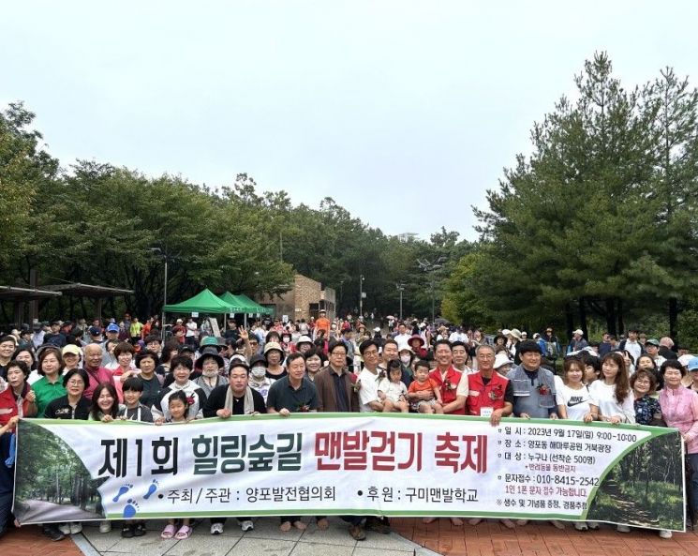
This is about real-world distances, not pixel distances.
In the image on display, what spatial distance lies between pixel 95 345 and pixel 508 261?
19559mm

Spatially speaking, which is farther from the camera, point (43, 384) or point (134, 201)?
point (134, 201)

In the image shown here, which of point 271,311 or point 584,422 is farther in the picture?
point 271,311

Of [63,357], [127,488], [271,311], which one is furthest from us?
[271,311]

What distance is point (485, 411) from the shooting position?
16.7 feet

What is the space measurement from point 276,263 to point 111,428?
117 feet

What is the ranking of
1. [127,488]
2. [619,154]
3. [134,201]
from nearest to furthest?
1. [127,488]
2. [619,154]
3. [134,201]

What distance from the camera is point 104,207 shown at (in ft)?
94.4

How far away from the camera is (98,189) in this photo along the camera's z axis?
2886 centimetres

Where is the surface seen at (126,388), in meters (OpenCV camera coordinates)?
(-2.02, 1.00, 5.02)

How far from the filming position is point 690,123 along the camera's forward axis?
2141cm

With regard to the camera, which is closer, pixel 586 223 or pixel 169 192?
pixel 586 223

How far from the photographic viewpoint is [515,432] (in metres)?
4.89

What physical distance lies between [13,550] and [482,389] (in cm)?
422

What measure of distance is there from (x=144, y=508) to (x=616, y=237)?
18.3 m

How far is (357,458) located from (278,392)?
93 cm

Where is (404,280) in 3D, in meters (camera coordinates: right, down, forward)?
(6.90, 0.35, 69.06)

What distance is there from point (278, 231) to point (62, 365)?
53.2 m

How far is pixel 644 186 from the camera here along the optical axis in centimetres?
2070

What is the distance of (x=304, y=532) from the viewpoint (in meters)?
4.87

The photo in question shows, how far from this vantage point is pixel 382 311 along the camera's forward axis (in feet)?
235

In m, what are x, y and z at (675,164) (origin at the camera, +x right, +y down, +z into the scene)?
(12.43, -4.31, 21.03)

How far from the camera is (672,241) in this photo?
61.2ft
